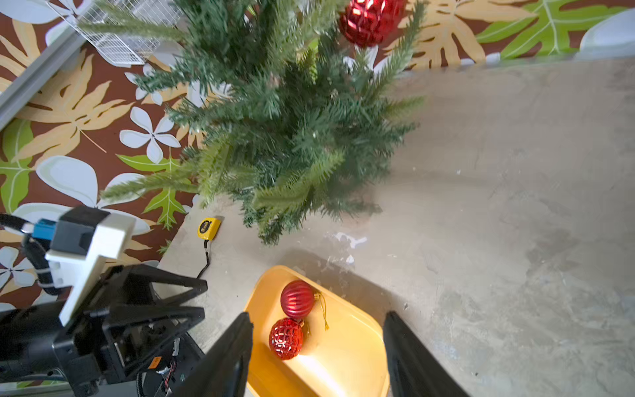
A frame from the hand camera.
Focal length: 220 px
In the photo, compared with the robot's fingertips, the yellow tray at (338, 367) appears lower.
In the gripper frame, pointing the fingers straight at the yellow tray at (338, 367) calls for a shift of 0.03 meters right and 0.28 meters down.
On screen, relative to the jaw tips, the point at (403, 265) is higher.
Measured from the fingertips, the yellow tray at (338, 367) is 0.31 meters away.
